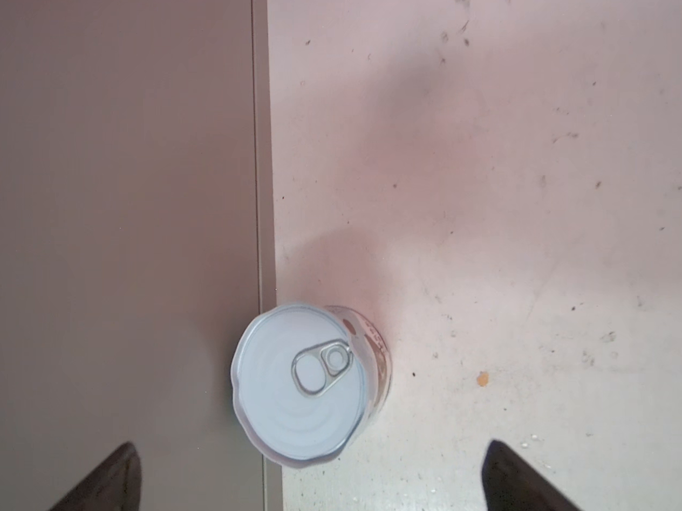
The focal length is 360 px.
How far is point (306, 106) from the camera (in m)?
0.272
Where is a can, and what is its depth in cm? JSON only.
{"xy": [310, 372], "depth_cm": 17.9}
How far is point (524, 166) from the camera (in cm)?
21.0
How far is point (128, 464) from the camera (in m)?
0.088
